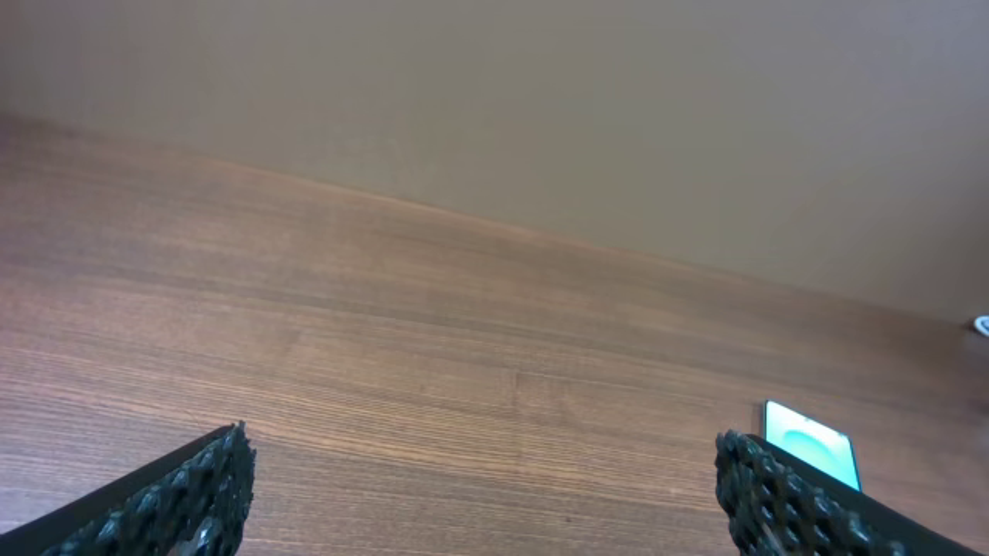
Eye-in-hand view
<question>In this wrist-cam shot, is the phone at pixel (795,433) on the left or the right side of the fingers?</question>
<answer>right</answer>
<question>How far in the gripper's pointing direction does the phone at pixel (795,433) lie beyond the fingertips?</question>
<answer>23.2 cm</answer>
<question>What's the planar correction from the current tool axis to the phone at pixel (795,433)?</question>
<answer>right by 24.0 cm / down by 21.3 cm</answer>
